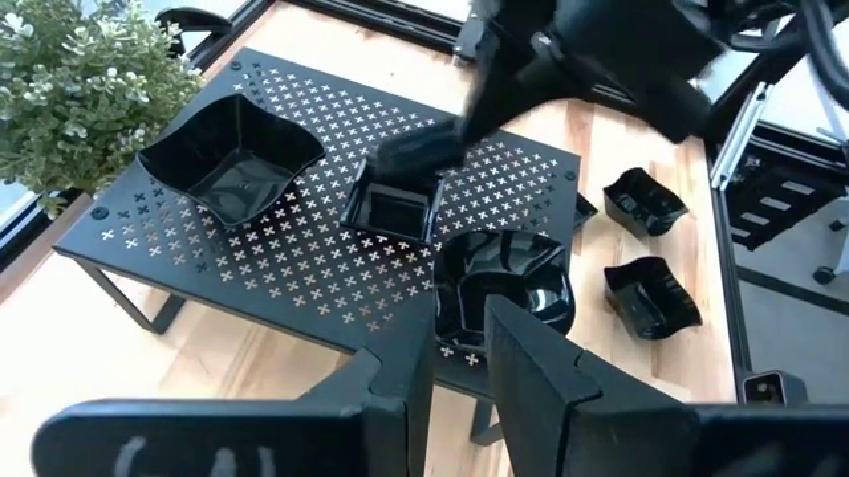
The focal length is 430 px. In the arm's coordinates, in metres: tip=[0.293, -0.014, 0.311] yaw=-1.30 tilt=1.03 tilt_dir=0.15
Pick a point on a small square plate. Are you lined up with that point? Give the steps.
Small square plate: pixel (395, 210)
Where the gripper would land, going straight down: (391, 453)
Error right in the picture ≈ -0.007 m
Error up in the picture ≈ 0.153 m
Picture right, in the arm's axes = (cos(yaw), sin(yaw)) = (cos(-1.30), sin(-1.30)) = (0.267, -0.964)
Picture up, in the arm's axes = (-sin(yaw), cos(yaw)) = (0.964, 0.267)
Move = error right × picture right + error up × picture up = -0.007 × (0.267, -0.964) + 0.153 × (0.964, 0.267) = (0.146, 0.048) m
Target = tip + move = (0.293, -0.014) + (0.146, 0.048) = (0.439, 0.034) m
Distance to move = √(0.146² + 0.048²) = 0.154 m
Lined up (within 0.02 m)? 0.154 ≥ 0.02, so no
